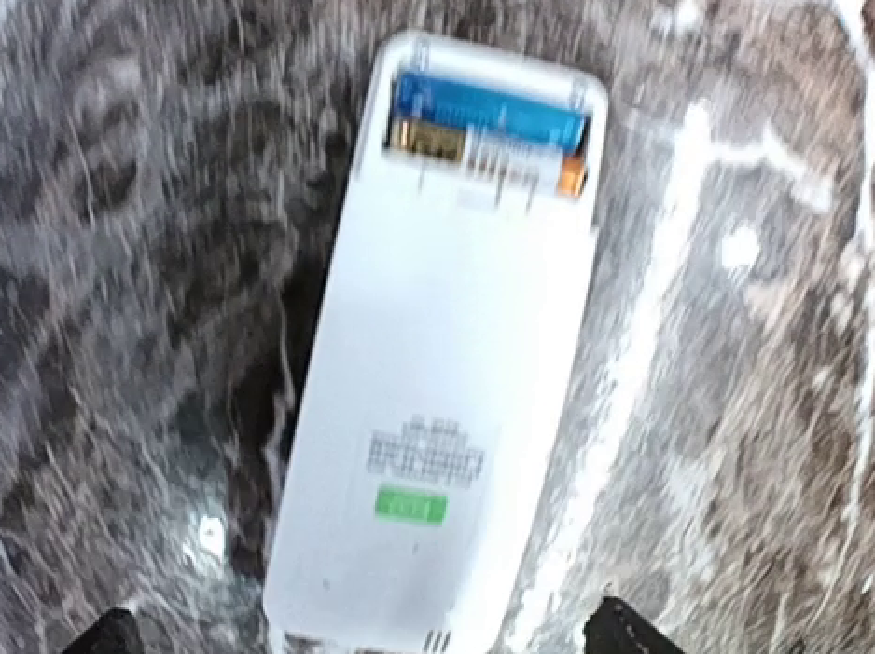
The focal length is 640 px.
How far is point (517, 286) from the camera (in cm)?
12.8
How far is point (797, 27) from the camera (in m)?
0.143
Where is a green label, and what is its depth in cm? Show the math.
Pixel: (407, 505)
Edges: (378, 500), (444, 511)
Span in the image = √((444 − 378)² + (511 − 500)²) = 67 px
Actual span ≈ 1.4 cm
Depth = focal length × actual span / span in the image = 640 × 1.4 / 67 = 13.4 cm
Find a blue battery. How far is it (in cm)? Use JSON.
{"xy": [452, 105], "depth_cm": 13.1}
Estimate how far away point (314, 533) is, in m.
0.130
